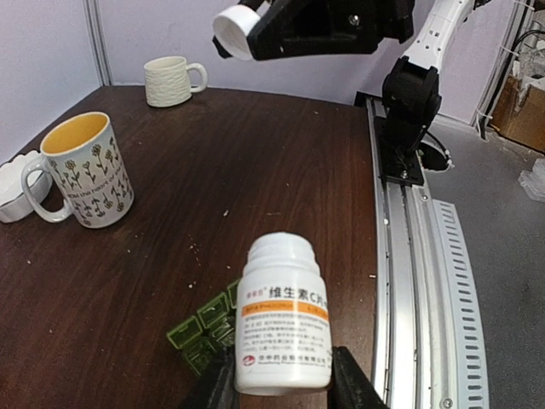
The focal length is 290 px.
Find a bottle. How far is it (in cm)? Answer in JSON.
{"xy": [283, 347], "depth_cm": 7.4}
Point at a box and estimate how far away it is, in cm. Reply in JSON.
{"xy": [523, 127], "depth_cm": 51.9}
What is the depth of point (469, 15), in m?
0.412
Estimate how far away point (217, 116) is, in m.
0.508
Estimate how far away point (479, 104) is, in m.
0.542
